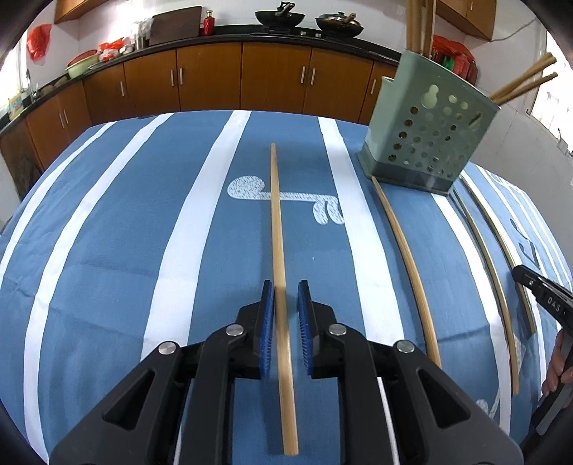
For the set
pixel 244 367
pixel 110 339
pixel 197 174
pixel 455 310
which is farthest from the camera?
pixel 197 174

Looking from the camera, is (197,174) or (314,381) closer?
(314,381)

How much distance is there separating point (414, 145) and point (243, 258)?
0.192 m

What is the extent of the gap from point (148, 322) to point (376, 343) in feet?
0.396

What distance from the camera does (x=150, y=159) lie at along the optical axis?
20.4 cm

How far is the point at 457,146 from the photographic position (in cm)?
17.2

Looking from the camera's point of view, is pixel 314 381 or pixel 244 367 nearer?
pixel 244 367

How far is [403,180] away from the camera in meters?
0.217

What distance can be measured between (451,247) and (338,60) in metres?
1.247

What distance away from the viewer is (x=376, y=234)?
0.554 feet

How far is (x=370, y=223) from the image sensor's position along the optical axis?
0.176m

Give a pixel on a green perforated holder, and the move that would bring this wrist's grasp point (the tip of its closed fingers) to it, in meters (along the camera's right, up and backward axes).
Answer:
(418, 135), offset (0.129, 0.129, -0.041)

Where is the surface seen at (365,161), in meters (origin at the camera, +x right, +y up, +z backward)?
(0.089, 0.079, -0.228)

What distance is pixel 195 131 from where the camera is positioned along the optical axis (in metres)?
0.248

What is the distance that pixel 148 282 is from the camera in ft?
0.395

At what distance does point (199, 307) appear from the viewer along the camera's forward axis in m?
0.116

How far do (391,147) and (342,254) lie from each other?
123mm

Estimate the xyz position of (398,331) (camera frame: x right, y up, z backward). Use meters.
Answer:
(0.071, -0.064, -0.118)
